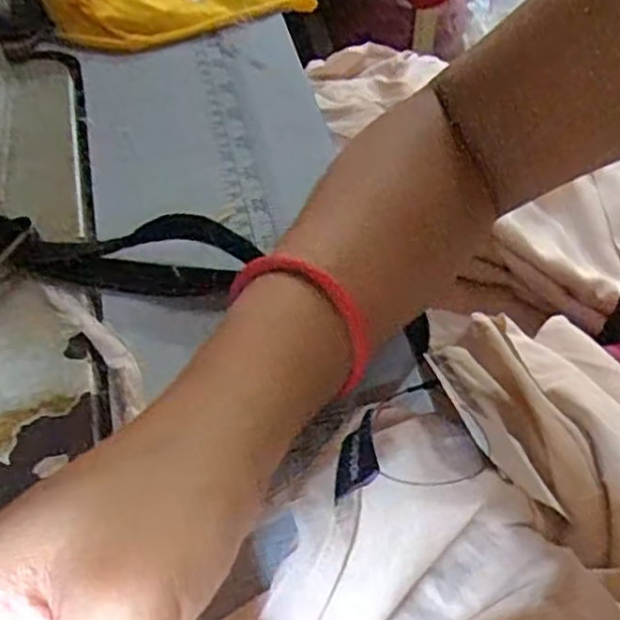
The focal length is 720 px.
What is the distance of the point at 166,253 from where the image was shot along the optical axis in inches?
12.90

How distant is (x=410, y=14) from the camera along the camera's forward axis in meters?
1.343

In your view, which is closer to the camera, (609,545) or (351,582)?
(351,582)

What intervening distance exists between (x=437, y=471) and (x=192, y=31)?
335 mm

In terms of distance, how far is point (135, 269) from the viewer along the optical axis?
0.327 meters

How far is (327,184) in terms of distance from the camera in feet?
0.989

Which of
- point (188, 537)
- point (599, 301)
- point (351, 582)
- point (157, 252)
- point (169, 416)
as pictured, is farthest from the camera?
point (599, 301)

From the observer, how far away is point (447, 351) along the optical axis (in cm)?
38.9

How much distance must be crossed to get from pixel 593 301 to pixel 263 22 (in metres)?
0.300

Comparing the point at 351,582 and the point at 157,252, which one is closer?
the point at 351,582

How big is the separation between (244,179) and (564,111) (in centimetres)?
16.0

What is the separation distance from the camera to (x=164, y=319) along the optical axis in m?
0.317

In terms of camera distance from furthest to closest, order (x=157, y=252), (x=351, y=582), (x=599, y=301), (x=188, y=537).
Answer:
1. (x=599, y=301)
2. (x=157, y=252)
3. (x=351, y=582)
4. (x=188, y=537)

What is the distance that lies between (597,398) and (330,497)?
0.178 metres

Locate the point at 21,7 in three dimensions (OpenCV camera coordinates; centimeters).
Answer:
(-16.3, -17.1, 43.8)

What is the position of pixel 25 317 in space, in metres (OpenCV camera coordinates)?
(-0.119, 0.004, 0.313)

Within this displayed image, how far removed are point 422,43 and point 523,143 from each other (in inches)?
47.07

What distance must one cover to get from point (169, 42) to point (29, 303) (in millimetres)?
213

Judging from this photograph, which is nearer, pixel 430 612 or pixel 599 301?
pixel 430 612

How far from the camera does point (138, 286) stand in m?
0.325

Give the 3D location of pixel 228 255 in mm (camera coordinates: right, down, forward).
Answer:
(-35, -23, 324)

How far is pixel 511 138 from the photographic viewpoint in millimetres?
308

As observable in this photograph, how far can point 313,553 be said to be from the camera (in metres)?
0.227
